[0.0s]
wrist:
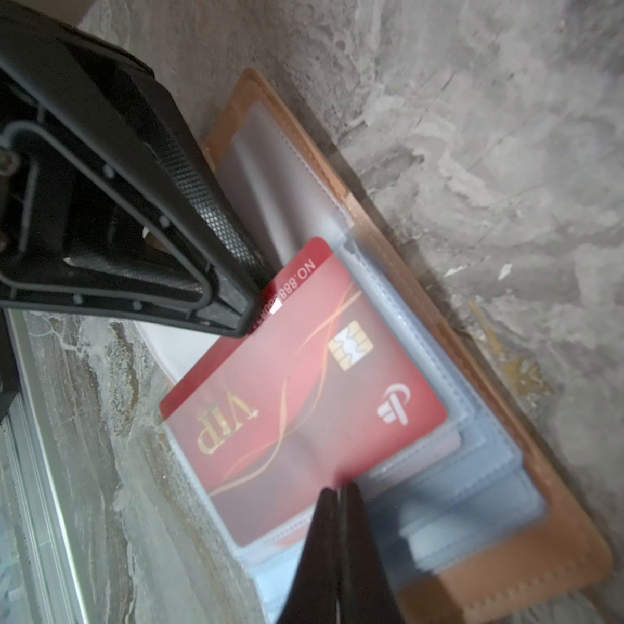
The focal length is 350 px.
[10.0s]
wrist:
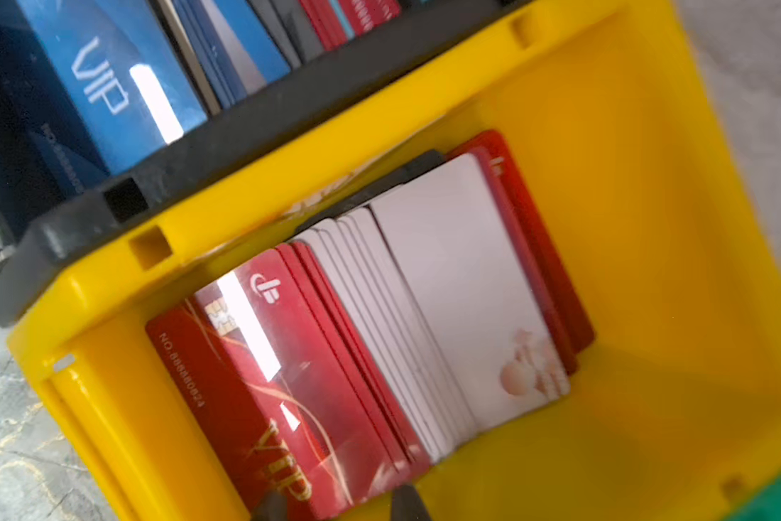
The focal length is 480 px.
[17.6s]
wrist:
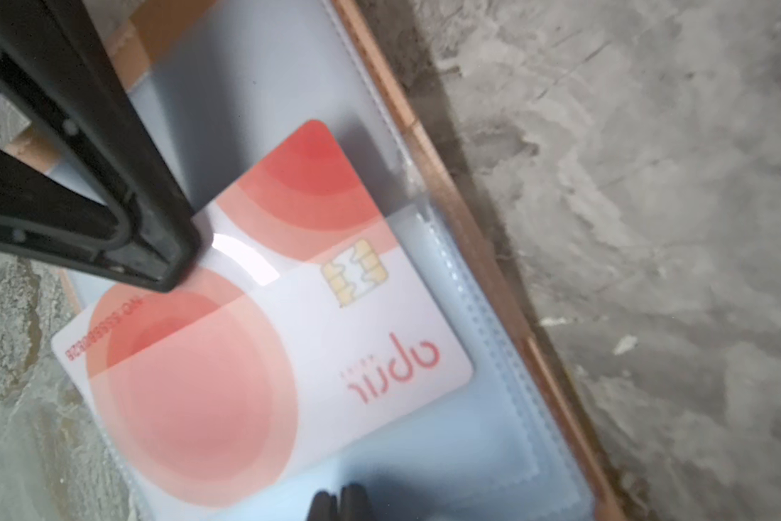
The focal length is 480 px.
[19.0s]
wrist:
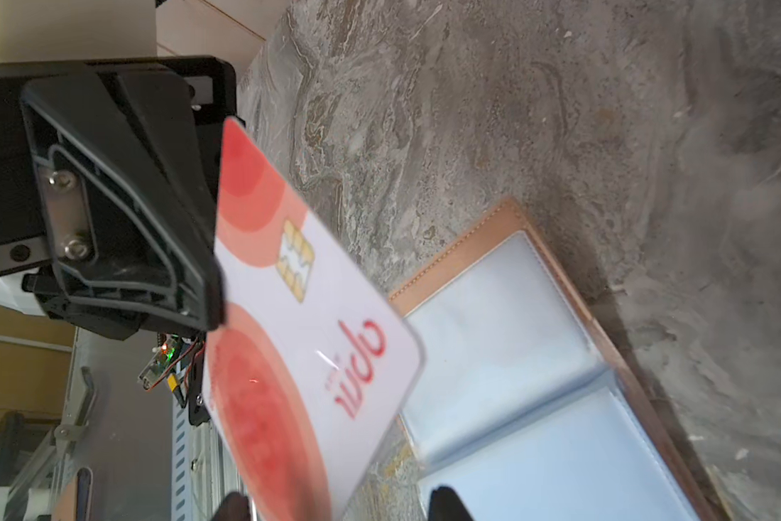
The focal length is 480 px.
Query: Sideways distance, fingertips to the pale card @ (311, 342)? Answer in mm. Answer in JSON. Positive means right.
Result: {"right_mm": -3}
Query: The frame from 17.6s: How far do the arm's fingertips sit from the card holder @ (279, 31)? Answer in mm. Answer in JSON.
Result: {"answer_mm": 92}
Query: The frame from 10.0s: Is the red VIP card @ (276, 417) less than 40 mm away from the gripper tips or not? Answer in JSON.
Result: {"answer": false}
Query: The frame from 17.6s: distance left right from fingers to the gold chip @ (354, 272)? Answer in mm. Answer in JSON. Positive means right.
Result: {"right_mm": 5}
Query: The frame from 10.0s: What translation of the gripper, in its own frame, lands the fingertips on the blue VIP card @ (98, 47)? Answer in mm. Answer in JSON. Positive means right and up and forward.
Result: {"right_mm": -70, "up_mm": 73, "forward_mm": 94}
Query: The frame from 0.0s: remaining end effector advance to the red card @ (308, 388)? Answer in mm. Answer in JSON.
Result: {"answer_mm": 15}
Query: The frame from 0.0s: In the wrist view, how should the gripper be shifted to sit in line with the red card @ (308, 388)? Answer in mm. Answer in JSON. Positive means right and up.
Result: {"right_mm": -6, "up_mm": 25}
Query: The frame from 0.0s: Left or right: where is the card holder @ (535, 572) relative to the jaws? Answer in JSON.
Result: {"answer": "right"}
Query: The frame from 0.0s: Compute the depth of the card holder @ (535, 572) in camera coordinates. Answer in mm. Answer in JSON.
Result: {"answer_mm": 76}
